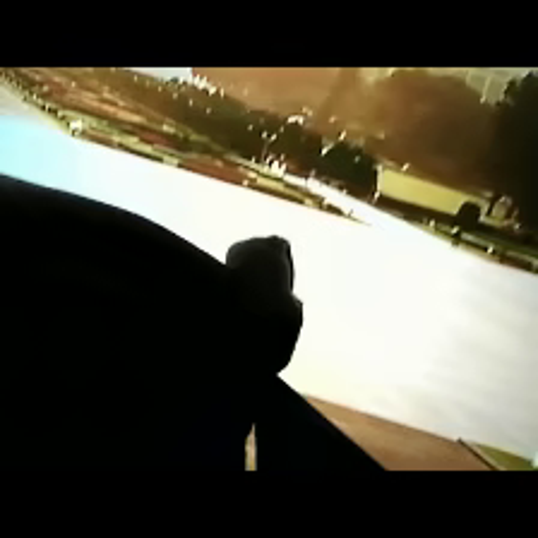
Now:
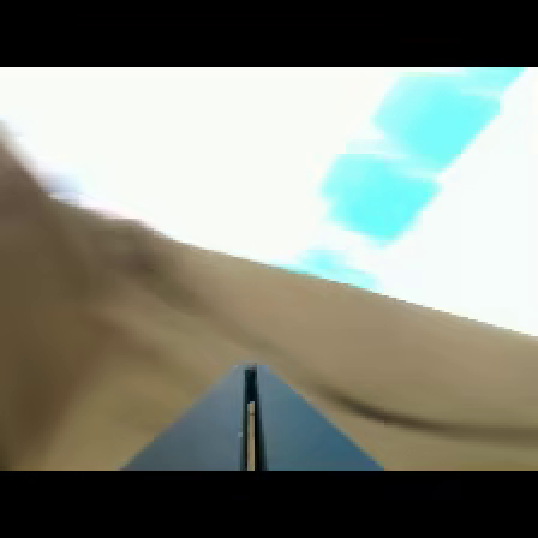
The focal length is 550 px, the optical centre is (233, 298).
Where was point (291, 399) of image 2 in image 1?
on the gripper
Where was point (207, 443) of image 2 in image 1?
on the gripper
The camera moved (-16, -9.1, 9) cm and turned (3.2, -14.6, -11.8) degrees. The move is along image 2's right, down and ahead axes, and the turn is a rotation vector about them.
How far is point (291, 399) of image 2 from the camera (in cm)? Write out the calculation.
In image 1: it moves with the camera, so can't triangulate
Depth by eye ≈ 13.6 cm
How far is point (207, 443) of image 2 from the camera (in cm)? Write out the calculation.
In image 1: it moves with the camera, so can't triangulate
Depth by eye ≈ 11.1 cm
